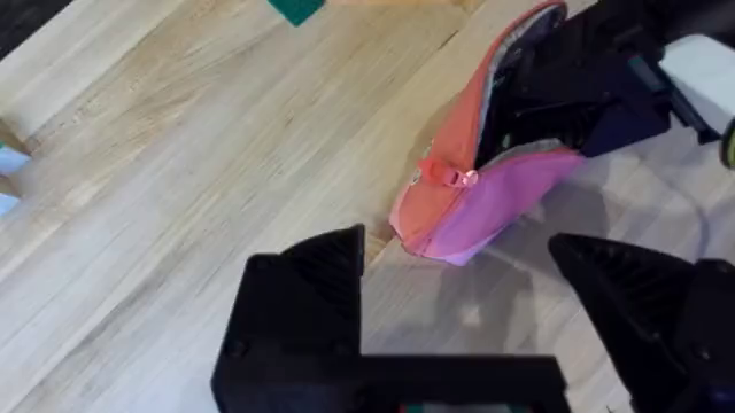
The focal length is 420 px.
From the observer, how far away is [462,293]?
1.169 feet

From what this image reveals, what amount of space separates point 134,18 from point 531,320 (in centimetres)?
47.8

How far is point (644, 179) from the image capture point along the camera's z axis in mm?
377

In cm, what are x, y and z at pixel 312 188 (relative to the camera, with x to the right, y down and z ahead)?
(-4.7, -2.0, 38.0)

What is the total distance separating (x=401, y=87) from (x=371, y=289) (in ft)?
0.64

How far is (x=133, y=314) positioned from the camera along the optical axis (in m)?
0.36

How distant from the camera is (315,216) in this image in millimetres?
374

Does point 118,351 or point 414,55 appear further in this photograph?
point 414,55

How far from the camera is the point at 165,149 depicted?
1.287ft

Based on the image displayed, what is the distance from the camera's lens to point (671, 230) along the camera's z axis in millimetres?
366

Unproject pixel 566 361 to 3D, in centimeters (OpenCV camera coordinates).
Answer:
(16.6, 12.3, 34.2)

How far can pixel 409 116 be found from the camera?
39.5cm

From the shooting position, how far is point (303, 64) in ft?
1.34

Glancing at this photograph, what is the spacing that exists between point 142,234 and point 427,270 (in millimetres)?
255

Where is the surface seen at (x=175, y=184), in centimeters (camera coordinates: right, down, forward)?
(-17.3, -2.5, 38.4)

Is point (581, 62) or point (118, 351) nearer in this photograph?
point (581, 62)

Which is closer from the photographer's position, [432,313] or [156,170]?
[432,313]

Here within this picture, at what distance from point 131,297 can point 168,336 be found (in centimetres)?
4.8

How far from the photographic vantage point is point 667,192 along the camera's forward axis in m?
0.37

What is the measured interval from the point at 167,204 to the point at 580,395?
387 mm

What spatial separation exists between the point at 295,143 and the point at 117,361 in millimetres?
240
